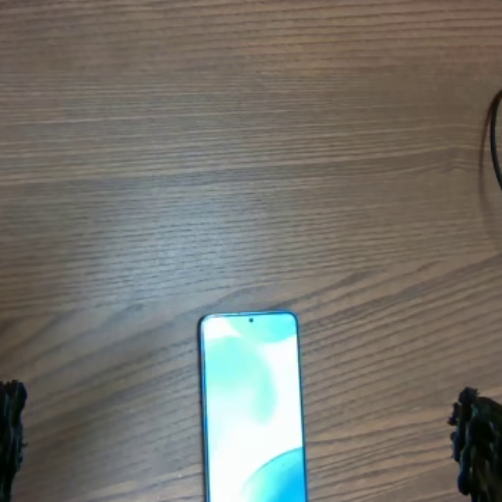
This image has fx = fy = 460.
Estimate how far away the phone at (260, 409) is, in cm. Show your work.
Physical size ≈ 7.4 cm
Endpoints: (202, 412), (300, 408)
Size in pixels = √((300 − 202)² + (412 − 408)²) = 98 px
Distance = focal length × physical size ÷ size in pixels = 460 × 7.4 ÷ 98 = 34.7 cm
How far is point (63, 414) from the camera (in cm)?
30.1
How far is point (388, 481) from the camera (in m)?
0.36
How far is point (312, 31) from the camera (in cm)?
39.2
